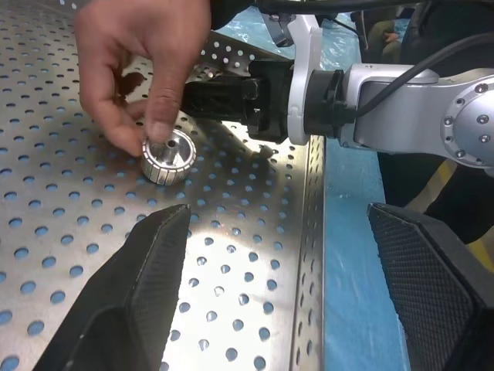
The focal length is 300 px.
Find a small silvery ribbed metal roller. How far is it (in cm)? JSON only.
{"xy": [167, 162], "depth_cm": 20.6}
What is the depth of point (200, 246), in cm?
18.1
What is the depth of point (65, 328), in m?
0.054
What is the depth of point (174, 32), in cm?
17.9
